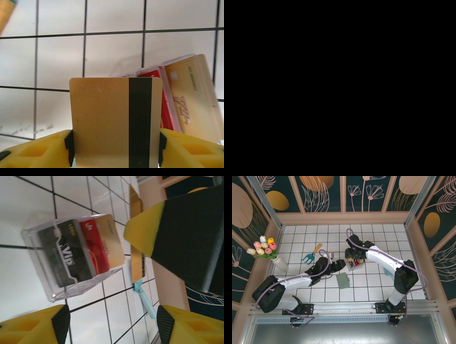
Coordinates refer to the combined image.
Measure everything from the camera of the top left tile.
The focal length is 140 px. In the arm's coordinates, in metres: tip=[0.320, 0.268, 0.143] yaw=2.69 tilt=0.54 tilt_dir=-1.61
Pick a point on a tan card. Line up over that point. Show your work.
Tan card: pixel (99, 119)
Where the gripper would land: (115, 136)
Gap right in the picture ≈ -0.005 m
Gap up in the picture ≈ 0.014 m
Picture right, in the arm's axes = (cos(yaw), sin(yaw)) = (cos(2.69), sin(2.69)) = (-0.900, 0.436)
Picture up, in the arm's axes = (-sin(yaw), cos(yaw)) = (-0.436, -0.900)
Move = gap right × picture right + gap up × picture up = -0.005 × (-0.900, 0.436) + 0.014 × (-0.436, -0.900) = (-0.002, -0.015) m
Goal = tip + move = (0.320, 0.268) + (-0.002, -0.015) = (0.318, 0.253) m
Distance to move = √((-0.002)² + (-0.015)²) = 0.015 m
Lined up before the move (within 0.02 m)? 0.015 < 0.02, so yes
